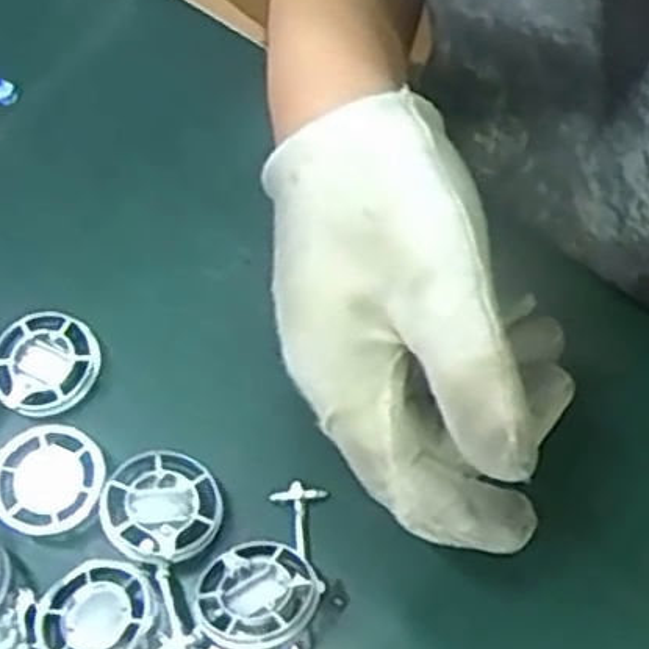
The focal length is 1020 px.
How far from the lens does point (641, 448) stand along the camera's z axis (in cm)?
34.2

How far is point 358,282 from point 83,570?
0.468ft

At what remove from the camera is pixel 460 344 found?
27.7 centimetres

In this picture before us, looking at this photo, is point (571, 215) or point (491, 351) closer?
point (491, 351)

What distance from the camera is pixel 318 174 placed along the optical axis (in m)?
0.295

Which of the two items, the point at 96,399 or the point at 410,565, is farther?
the point at 96,399

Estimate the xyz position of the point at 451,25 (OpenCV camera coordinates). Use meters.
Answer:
(0.038, -0.089, 0.310)

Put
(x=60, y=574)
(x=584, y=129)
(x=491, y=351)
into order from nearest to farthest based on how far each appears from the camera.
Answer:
(x=491, y=351) < (x=584, y=129) < (x=60, y=574)

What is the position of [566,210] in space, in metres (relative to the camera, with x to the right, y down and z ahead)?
(0.082, -0.039, 0.347)

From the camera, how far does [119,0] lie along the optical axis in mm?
453

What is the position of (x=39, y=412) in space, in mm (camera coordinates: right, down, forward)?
(-104, 32, 376)

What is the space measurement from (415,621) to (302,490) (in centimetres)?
5.8

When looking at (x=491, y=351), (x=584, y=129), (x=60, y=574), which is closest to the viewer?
(x=491, y=351)

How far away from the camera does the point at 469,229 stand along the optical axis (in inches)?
11.01

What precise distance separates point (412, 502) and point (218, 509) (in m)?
0.079

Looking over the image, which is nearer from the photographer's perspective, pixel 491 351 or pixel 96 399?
pixel 491 351

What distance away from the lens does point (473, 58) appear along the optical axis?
31.9 cm

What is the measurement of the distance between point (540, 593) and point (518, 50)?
171mm

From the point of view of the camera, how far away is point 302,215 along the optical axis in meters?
0.297

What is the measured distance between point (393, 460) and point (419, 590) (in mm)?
64

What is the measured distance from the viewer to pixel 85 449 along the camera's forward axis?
359 mm

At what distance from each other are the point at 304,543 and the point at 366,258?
0.361ft

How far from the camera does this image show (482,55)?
316 millimetres
